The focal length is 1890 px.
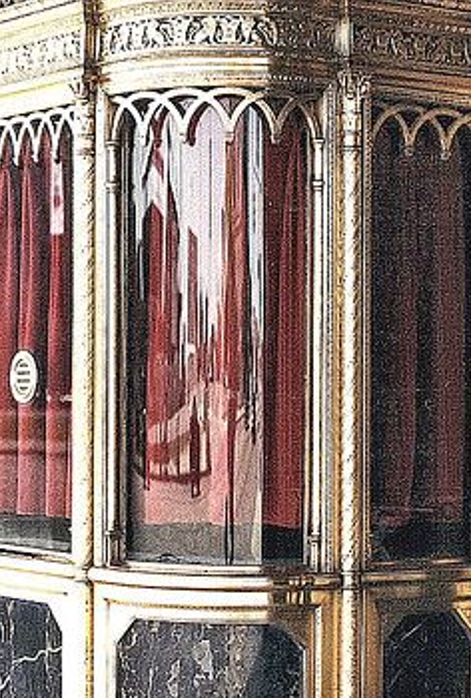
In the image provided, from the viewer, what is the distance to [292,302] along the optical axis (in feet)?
13.6

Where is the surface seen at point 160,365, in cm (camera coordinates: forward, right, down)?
(417, -16, 4)

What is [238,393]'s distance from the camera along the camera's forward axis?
411 centimetres

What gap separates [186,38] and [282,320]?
2.09 ft

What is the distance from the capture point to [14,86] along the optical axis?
4452 millimetres

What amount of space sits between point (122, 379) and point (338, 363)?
0.48 m

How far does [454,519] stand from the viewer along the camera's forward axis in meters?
4.38

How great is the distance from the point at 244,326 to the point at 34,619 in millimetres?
892

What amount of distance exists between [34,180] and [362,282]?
86cm

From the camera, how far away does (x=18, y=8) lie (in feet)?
14.4

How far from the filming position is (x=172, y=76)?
412cm

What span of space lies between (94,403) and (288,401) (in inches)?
17.3

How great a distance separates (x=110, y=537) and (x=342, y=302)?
0.73 m

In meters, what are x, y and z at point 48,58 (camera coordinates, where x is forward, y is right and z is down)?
(4.33, -0.42, -0.66)

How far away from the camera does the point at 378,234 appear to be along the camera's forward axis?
14.0 feet

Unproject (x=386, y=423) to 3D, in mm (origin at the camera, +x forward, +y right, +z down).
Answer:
(4265, 338, 168)

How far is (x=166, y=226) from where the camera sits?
4.18m

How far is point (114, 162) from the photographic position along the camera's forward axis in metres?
4.22
